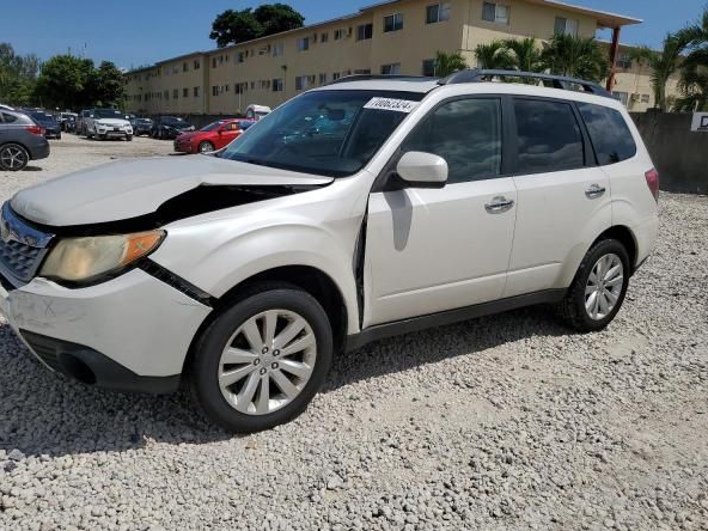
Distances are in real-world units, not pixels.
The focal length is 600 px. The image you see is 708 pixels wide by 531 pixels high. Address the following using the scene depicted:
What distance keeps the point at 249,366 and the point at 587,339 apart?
115 inches

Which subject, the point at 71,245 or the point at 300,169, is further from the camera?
the point at 300,169

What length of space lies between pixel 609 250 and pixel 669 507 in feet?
7.40

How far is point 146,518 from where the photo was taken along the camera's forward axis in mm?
2437

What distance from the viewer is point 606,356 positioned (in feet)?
14.3

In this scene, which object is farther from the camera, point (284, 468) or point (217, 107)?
point (217, 107)

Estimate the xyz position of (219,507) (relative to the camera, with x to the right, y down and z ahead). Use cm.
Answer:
(-57, 103, 253)

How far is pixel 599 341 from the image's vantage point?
183 inches

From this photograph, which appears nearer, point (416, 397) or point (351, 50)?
point (416, 397)

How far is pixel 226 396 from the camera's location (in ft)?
9.44

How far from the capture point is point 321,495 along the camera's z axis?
2.66 m

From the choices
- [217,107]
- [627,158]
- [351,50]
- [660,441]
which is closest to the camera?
[660,441]

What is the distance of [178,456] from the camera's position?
9.38 ft

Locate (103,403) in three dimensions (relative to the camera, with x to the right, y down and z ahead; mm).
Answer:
(-1353, 745, 3212)

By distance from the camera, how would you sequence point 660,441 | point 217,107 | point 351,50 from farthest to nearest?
point 217,107, point 351,50, point 660,441

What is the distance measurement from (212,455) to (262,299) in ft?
2.59

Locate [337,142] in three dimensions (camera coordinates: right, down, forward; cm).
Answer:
(-10, -73, 357)

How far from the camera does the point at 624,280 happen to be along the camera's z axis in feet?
15.8

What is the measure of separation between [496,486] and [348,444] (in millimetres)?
750

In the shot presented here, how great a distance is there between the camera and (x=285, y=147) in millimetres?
3754

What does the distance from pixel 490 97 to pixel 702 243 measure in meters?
6.34

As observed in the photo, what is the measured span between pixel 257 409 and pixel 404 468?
2.56 feet

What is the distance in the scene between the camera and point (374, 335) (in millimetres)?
3424
